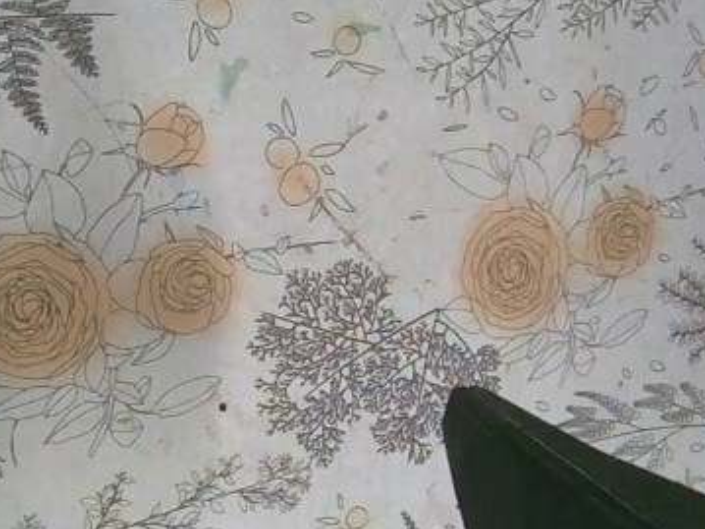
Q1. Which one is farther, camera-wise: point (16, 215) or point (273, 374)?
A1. Point (273, 374)

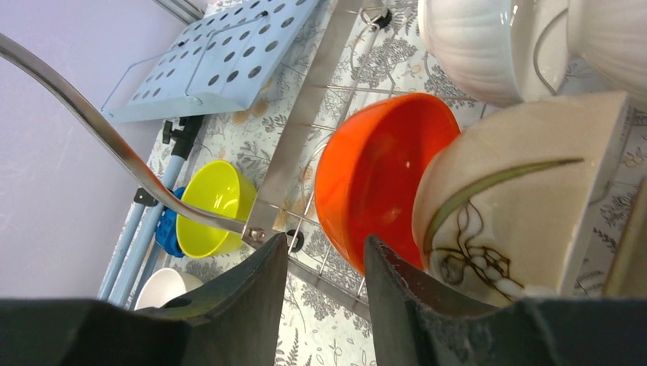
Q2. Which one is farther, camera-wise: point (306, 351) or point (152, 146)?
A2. Point (152, 146)

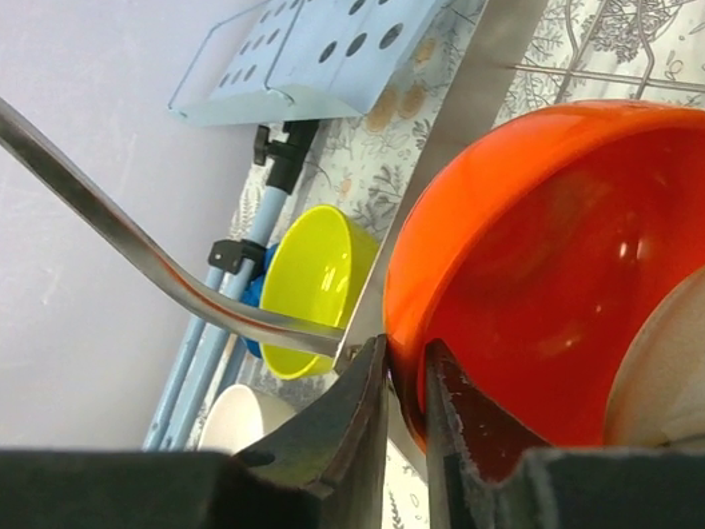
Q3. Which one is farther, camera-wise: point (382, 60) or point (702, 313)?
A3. Point (382, 60)

